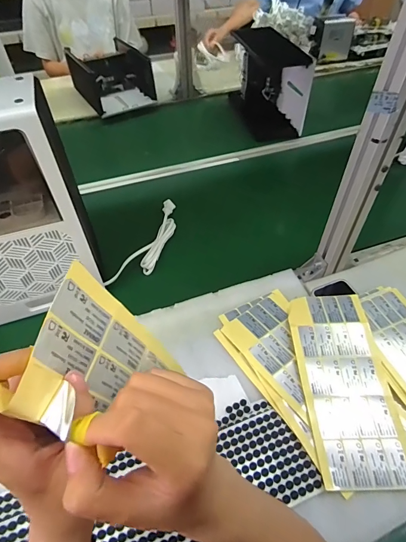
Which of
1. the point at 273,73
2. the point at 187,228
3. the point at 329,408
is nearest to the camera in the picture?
the point at 329,408

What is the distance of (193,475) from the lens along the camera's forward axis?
0.171m

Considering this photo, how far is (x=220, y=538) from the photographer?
23.2 cm

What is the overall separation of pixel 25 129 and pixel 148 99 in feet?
2.887

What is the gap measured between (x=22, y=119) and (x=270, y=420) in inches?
19.59

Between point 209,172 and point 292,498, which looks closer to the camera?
point 292,498

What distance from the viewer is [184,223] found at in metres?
0.743

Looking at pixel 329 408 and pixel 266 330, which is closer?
pixel 329 408

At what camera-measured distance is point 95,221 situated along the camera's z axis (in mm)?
726

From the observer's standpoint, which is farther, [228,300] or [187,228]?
[187,228]

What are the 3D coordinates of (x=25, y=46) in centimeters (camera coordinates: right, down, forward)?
(-78.6, -99.2, 146.3)

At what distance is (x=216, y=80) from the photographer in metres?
1.302

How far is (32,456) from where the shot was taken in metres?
0.186

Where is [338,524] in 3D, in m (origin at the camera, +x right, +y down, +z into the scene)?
(0.162, 0.303, 0.402)

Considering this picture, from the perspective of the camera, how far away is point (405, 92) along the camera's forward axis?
1.284 feet

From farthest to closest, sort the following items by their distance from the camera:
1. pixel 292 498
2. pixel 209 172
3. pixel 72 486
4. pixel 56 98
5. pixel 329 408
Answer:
pixel 56 98 > pixel 209 172 > pixel 329 408 > pixel 292 498 > pixel 72 486

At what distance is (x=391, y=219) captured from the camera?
1.013 metres

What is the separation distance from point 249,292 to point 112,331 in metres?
0.400

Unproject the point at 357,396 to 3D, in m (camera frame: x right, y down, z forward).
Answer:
(0.220, 0.178, 0.476)

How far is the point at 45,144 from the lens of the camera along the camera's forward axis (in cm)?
41.2

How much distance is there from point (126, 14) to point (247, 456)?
5.771ft

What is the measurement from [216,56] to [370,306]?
130.4 cm

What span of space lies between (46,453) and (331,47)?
1.620 meters
